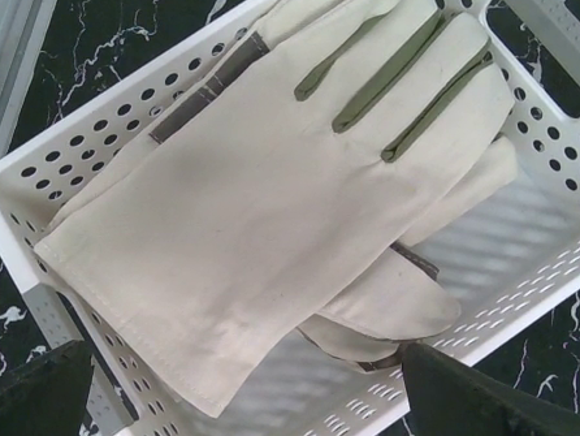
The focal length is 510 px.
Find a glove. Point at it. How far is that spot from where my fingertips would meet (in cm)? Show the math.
Where the fingertips would meet: pixel (246, 353), depth ≈ 14.9 cm
Glove: pixel (237, 229), depth ≈ 27.4 cm
Forward = object depth - fingertip depth = 27.4 - 14.9 = 12.5 cm
Right of the fingertips ≈ -0.5 cm
Down from the fingertips ≈ -5.1 cm
Distance = sqrt(forward^2 + right^2 + down^2) = sqrt(12.5^2 + (-0.5)^2 + (-5.1)^2) = 13.5 cm
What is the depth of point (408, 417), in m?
0.303
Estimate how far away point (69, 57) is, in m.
0.353
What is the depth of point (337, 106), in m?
0.288
